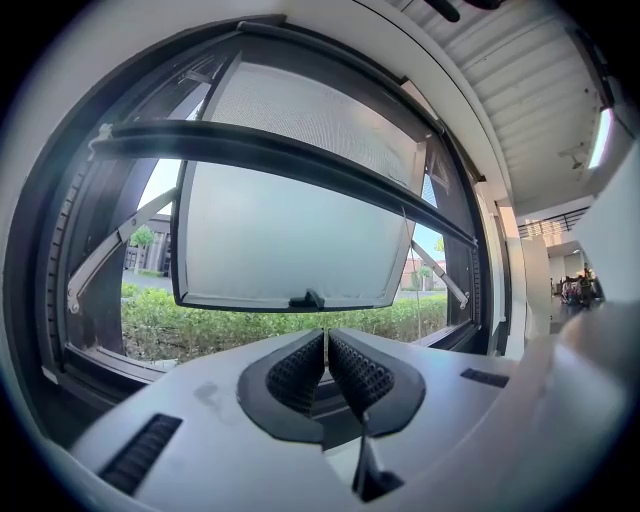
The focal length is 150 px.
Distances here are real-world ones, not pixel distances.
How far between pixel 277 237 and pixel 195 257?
0.802ft

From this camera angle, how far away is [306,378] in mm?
76

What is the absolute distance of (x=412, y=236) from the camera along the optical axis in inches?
22.56

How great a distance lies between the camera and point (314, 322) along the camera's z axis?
112.8 centimetres

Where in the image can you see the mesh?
(310, 109)

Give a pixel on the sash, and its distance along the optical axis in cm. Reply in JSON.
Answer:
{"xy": [280, 240], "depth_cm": 43.2}

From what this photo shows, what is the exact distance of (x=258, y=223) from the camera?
1.309 ft

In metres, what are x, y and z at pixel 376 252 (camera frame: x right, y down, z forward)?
(0.206, -0.008, 0.570)

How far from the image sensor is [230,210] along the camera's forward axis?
362 millimetres

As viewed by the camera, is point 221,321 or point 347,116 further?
point 221,321

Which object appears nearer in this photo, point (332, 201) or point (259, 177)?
point (259, 177)

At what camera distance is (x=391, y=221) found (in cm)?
56.8

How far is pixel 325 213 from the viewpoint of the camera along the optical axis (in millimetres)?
466

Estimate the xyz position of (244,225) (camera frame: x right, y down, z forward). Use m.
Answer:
(-0.218, -0.081, 0.385)

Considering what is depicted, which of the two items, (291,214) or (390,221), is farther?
(390,221)

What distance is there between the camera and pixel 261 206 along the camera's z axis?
392 millimetres

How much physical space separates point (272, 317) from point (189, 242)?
32.50 inches

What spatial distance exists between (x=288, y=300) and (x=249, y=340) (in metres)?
0.82

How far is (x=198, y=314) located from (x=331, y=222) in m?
1.04
